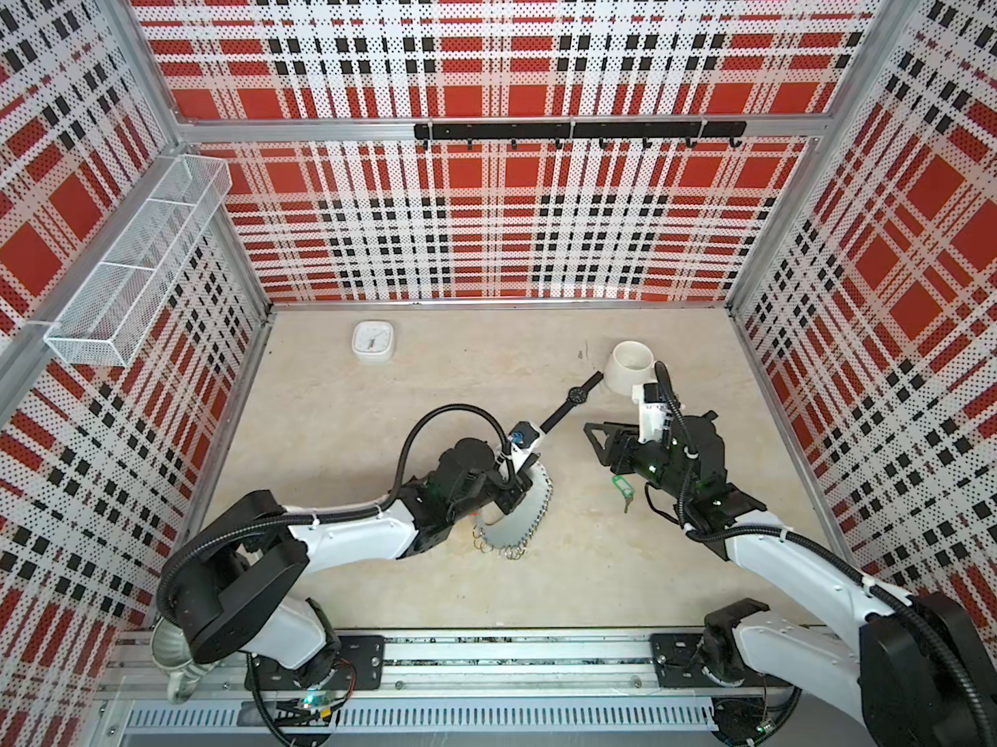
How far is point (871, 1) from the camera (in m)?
0.788
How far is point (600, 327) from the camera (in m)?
1.204
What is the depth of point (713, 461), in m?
0.643
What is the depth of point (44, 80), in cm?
66.5
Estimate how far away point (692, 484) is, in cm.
64.7
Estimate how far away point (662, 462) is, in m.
0.727
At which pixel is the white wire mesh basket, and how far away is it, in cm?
(98, 326), 69.0 cm
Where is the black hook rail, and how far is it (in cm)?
(560, 132), 92.0 cm
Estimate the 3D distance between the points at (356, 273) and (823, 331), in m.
1.021
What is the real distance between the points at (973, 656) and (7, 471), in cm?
100.3
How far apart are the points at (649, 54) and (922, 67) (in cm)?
40.0
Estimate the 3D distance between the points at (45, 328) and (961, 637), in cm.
100.5
